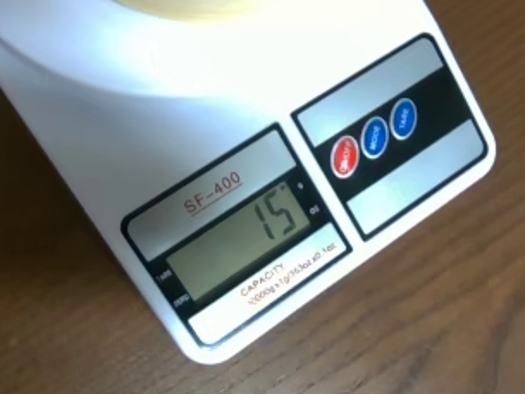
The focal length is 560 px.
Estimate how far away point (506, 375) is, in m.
0.244
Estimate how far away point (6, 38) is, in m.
0.171
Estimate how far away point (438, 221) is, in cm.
23.9
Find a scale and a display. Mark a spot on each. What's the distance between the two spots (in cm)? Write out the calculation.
Scale: pixel (259, 140), depth: about 20.0 cm
Display: pixel (265, 222), depth: about 20.4 cm
Gap in the image plane: about 2.9 cm
Depth gap = 20.4 - 20.0 = 0.4 cm
Distance = sqrt(gap in the image plane^2 + depth gap^2) = sqrt(2.9^2 + 0.4^2) = 2.9 cm
